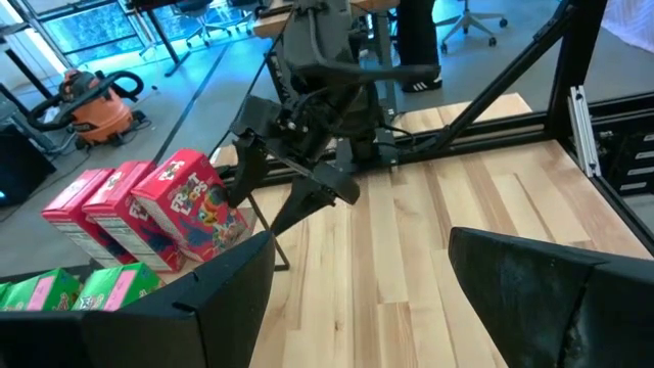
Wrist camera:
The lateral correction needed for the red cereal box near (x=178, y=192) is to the left.
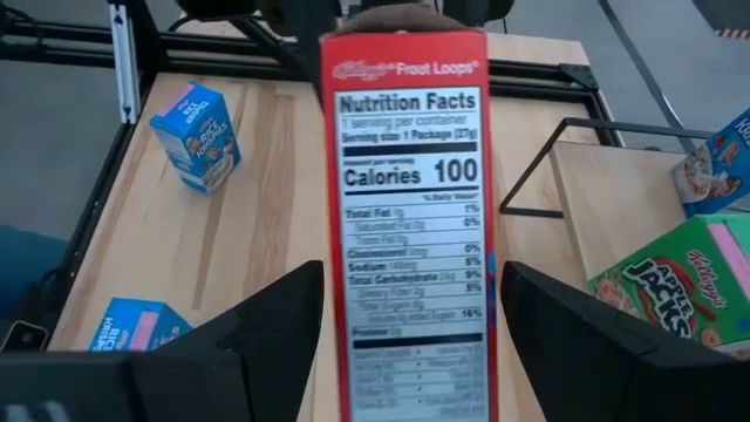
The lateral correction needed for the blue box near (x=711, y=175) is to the right.
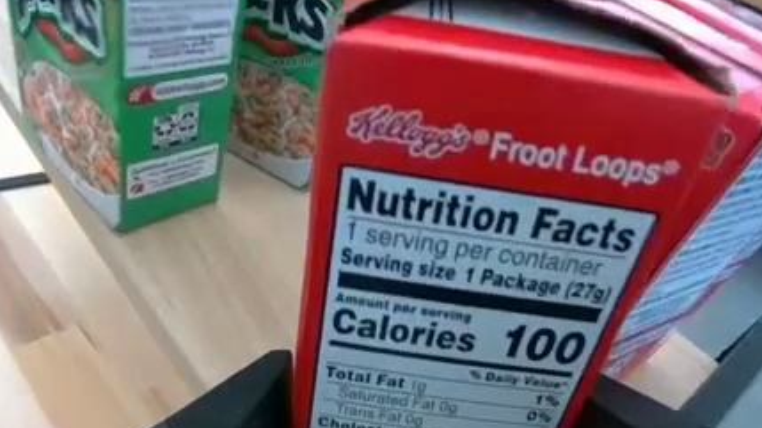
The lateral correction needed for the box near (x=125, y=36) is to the left.
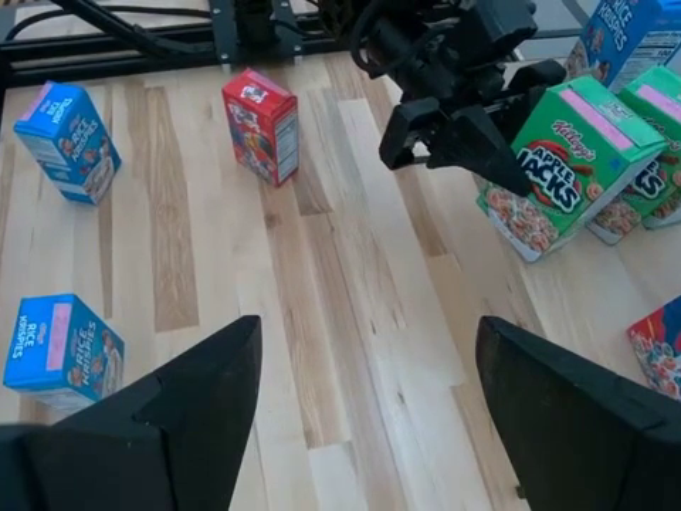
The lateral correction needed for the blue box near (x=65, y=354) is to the left.
